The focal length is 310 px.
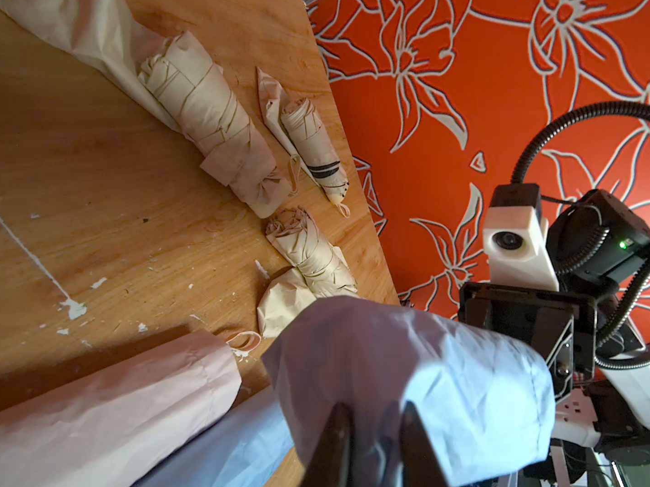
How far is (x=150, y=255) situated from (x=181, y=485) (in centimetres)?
15.9

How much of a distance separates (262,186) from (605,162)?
65.2 centimetres

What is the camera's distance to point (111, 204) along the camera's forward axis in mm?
264

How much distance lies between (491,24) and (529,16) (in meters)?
0.068

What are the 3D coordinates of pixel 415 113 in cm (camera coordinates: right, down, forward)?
(20.7, -27.5, 66.8)

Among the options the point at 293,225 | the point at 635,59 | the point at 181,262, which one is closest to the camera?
the point at 181,262

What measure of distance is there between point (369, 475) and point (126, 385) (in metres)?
0.190

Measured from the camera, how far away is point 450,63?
606 mm

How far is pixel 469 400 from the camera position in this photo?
0.100 meters

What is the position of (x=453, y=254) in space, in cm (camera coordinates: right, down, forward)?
(32.5, 2.5, 72.7)

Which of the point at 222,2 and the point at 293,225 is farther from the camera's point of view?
the point at 222,2

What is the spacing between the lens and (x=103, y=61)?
24.8 centimetres

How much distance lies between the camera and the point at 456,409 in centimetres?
9.5

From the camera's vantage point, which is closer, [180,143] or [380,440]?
[380,440]

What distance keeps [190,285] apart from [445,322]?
0.253 meters

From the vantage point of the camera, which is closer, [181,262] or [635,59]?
[181,262]

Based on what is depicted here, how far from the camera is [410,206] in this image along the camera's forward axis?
739mm

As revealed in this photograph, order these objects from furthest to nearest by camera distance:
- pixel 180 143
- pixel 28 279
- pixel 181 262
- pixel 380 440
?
pixel 180 143 → pixel 181 262 → pixel 28 279 → pixel 380 440

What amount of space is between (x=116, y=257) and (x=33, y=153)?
77mm

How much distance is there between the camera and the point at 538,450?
12.2cm

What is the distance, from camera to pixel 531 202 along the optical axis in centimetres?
20.2

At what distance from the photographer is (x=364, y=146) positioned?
744 millimetres

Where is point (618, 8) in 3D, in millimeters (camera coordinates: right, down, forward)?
(511, -387, 457)
